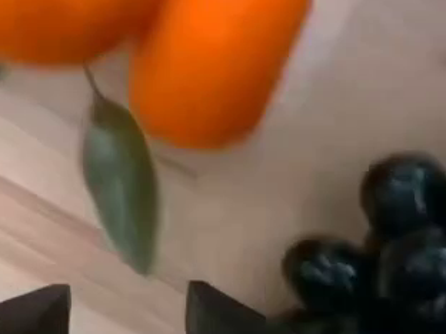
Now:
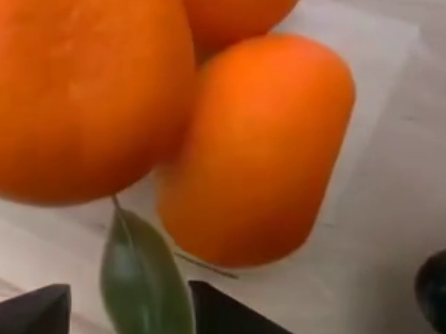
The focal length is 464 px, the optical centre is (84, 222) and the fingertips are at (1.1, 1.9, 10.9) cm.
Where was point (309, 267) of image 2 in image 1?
[264, 162]
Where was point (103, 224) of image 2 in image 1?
[79, 115]
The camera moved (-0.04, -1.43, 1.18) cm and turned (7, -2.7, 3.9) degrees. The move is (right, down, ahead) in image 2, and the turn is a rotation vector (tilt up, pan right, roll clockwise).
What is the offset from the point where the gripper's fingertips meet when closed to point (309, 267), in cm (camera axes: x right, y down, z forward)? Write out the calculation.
Match in image 1: (264, 162)
Lens distortion: small
Corrected for the turn = (264, 162) rotated by (-7, 2.7, -3.9) degrees = (285, 205)
Shift in y = 205 - 267 = -62 px
Pixels from centre = 205 - 222 = -17 px
Depth = (focal length * move down - pixels from centre * move ahead) / shift = (464 * (-1.43) - (-17) * 1.18) / (-62) = (-663.52 - (-20.06)) / (-62) = -643.46 / (-62) = 10.4 cm
Right of the camera = (x - centre x) * depth / focal length = (309 - 84) * 10.4 / 464 = 5.0 cm
Down from the camera = (y - centre y) * depth / focal length = (267 - 222) * 10.4 / 464 = 1.0 cm
From the fingertips = (right, down, depth) - fingertips = (5.0, 1.0, 10.4) - (1.1, 1.9, 10.9) = (3.9, -0.9, -0.5) cm
Would closing now pinch that exact spot? maybe
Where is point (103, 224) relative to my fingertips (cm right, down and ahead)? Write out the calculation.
Match in image 1: (79, 115)
Lens distortion: small
Corrected for the turn = (79, 115) rotated by (-7, 2.7, -3.9) degrees = (96, 173)
Shift in y = 173 - 224 = -51 px
Pixels from centre = 173 - 222 = -49 px
Depth = (focal length * move down - pixels from centre * move ahead) / shift = (464 * (-1.43) - (-49) * 1.18) / (-51) = (-663.52 - (-57.82)) / (-51) = -605.7 / (-51) = 11.9 cm
Right of the camera = (x - centre x) * depth / focal length = (103 - 84) * 11.9 / 464 = 0.5 cm
Down from the camera = (y - centre y) * depth / focal length = (224 - 222) * 11.9 / 464 = 0.1 cm
From the fingertips = (right, down, depth) - fingertips = (0.5, 0.1, 11.9) - (1.1, 1.9, 10.9) = (-0.6, -1.8, 1.0) cm
Would closing now pinch that exact spot? no
